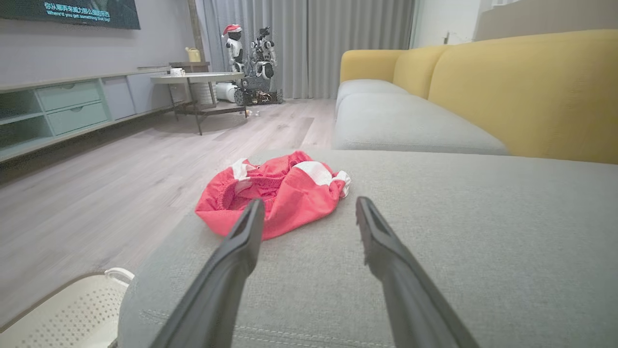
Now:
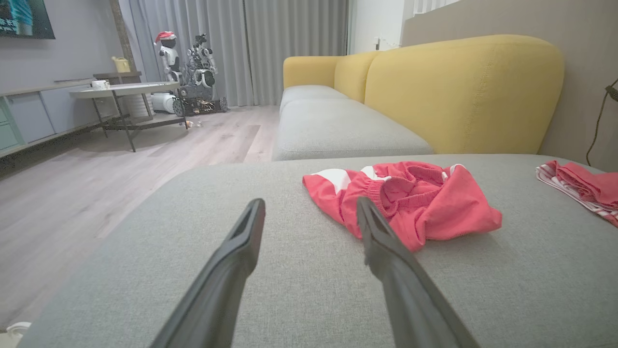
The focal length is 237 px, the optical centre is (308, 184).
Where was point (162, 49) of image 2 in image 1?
[228, 41]
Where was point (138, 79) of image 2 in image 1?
[206, 69]
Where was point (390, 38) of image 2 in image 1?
[462, 32]
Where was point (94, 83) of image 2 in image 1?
[172, 70]
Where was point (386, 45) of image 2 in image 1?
[456, 39]
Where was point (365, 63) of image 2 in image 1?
[432, 57]
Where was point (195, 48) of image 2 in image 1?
[258, 41]
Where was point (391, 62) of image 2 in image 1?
[464, 56]
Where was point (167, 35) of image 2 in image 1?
[234, 28]
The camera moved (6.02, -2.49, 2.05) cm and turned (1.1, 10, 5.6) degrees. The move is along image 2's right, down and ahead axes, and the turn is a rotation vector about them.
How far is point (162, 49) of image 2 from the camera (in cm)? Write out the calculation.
In image 1: (228, 41)
Lens distortion: small
With the camera's turn undone = (228, 41) rotated by (-1.1, -10, -5.6) degrees = (165, 47)
Shift in x = 165 - 162 = 3 px, too small to triangulate
Estimated depth ~ 303.5 cm
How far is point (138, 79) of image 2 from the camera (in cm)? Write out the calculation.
In image 1: (206, 69)
Lens distortion: small
With the camera's turn undone = (206, 69) rotated by (-1.1, -10, -5.6) degrees = (142, 77)
Shift in x = 142 - 138 = 4 px, too small to triangulate
Estimated depth ~ 270.2 cm
